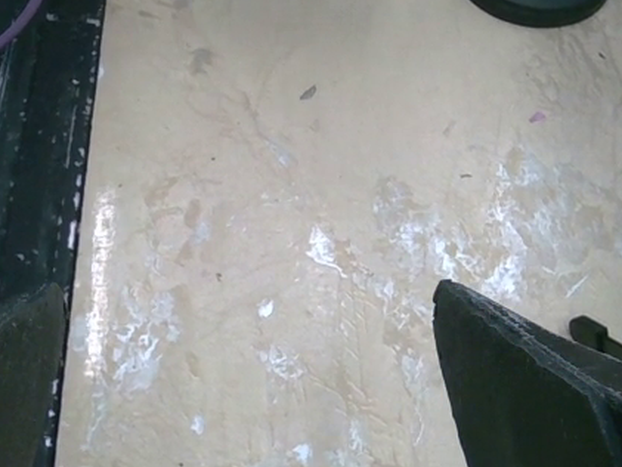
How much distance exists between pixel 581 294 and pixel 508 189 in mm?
72

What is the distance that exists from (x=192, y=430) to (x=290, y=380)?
0.182 feet

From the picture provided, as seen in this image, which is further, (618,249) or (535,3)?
(535,3)

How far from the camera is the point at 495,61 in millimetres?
436

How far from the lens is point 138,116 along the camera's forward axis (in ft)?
1.328

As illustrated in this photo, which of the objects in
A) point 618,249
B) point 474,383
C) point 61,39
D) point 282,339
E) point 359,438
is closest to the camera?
point 474,383

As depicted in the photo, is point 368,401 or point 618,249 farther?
point 618,249

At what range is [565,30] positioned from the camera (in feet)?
1.476

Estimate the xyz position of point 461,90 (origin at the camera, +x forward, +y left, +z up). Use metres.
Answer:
(0.424, -0.096, 0.092)

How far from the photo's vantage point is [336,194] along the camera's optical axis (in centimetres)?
38.5

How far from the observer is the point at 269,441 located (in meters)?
0.319

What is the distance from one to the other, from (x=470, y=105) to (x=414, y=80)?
3.9cm

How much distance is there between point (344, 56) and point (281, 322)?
0.191 metres

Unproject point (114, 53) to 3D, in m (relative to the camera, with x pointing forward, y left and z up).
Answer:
(0.427, 0.135, 0.123)

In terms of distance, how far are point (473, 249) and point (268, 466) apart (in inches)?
6.46

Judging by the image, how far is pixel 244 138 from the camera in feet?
1.312

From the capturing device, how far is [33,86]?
408mm

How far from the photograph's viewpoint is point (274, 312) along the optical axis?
1.147 feet

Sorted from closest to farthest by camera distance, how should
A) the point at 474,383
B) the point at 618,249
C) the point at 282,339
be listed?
the point at 474,383
the point at 282,339
the point at 618,249

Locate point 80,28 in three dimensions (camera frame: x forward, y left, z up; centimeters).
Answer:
(43.3, 16.2, 14.3)

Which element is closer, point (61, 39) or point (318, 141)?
point (318, 141)

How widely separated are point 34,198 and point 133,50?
0.419ft

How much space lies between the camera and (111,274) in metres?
0.354
